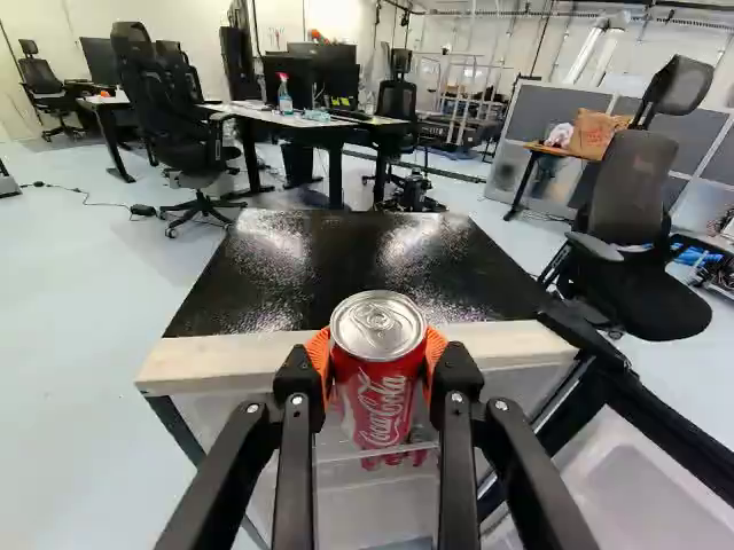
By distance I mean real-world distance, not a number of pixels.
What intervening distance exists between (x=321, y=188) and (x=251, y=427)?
3412mm

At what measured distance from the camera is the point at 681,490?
0.23 meters

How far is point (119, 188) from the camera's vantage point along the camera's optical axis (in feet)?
8.80

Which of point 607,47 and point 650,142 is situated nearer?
point 650,142

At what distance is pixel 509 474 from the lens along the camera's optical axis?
10.3cm

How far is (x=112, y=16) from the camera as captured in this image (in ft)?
12.41

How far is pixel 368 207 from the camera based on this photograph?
280.0 centimetres

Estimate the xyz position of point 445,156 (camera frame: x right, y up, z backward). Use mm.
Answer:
(1318, 2510, -5288)

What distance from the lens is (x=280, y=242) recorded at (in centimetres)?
43.2

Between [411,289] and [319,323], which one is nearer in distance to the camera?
[319,323]

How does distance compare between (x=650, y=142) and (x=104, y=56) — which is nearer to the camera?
(x=650, y=142)

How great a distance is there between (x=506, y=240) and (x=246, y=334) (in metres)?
2.62

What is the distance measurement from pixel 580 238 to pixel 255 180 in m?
2.84

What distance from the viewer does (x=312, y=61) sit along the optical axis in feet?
6.27

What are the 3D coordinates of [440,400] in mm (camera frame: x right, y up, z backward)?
(30, -53, -127)

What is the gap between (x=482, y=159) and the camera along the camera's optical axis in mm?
5336

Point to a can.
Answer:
(379,395)

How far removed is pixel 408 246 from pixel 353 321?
0.31 metres
